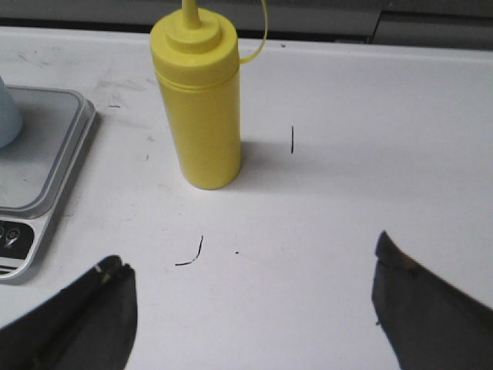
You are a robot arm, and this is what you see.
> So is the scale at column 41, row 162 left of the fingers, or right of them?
Left for the scale at column 41, row 162.
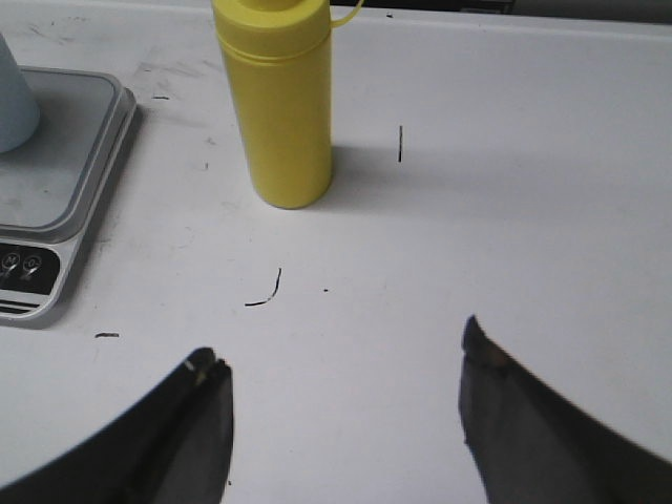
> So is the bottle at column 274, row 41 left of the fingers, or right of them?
Left for the bottle at column 274, row 41.
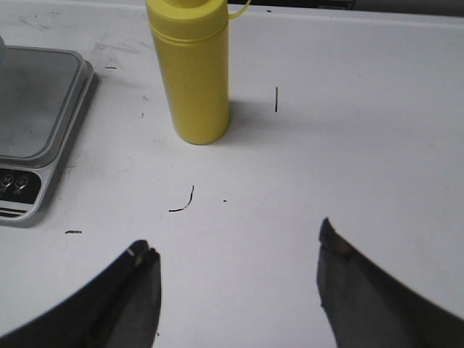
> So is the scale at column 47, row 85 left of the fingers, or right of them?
Left for the scale at column 47, row 85.
